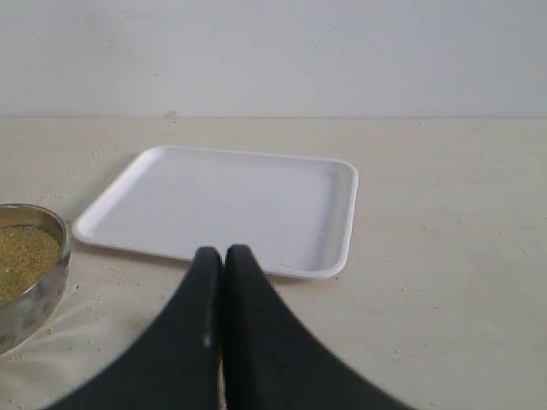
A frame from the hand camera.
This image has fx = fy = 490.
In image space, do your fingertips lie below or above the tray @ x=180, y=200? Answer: below
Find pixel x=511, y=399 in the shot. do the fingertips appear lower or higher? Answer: higher
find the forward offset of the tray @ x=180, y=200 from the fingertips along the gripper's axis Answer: 37.1 cm
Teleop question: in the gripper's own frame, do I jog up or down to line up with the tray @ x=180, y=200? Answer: down
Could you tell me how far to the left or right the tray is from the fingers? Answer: left: 4.4 cm
